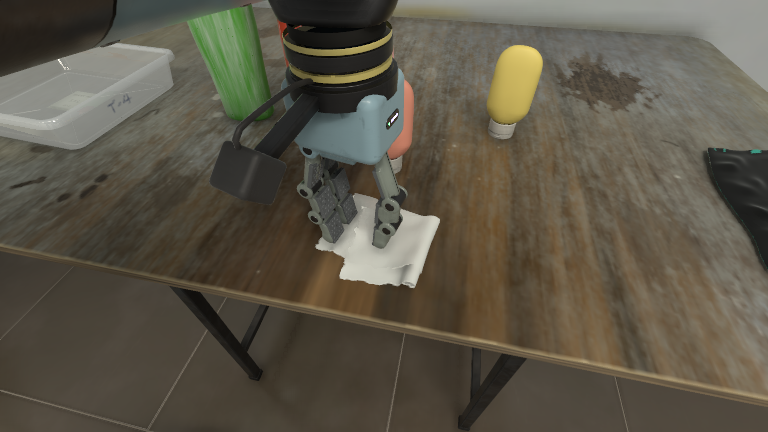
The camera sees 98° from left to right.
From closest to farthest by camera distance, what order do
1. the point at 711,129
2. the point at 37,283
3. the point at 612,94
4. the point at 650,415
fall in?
the point at 711,129 → the point at 612,94 → the point at 650,415 → the point at 37,283

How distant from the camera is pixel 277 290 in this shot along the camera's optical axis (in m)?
0.284

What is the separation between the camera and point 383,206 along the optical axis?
0.267m

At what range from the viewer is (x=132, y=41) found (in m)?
0.658

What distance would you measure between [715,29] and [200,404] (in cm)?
145.3

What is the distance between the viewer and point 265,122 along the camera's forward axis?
1.509ft

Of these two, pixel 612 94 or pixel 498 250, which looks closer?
pixel 498 250

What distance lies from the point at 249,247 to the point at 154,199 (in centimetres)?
13.4

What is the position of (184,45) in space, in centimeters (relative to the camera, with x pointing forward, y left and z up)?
(64.4, 37.9, 32.4)

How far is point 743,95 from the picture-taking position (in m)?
0.507

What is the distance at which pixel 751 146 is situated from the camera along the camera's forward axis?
1.377ft

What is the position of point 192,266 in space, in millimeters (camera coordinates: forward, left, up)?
(300, 170, -45)

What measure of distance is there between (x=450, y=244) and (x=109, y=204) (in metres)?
0.353

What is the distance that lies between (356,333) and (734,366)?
2.973ft

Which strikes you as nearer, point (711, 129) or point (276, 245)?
point (276, 245)

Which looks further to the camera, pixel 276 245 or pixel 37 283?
pixel 37 283

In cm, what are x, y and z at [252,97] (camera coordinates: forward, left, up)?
(43.3, 16.8, 15.2)

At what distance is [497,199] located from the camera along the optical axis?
0.357m

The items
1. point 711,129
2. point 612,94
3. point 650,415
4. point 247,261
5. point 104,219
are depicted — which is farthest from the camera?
point 650,415

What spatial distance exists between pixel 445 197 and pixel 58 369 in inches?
49.65

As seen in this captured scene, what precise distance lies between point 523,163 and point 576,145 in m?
0.084

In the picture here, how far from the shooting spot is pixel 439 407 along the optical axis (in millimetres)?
903

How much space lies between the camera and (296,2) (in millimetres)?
172
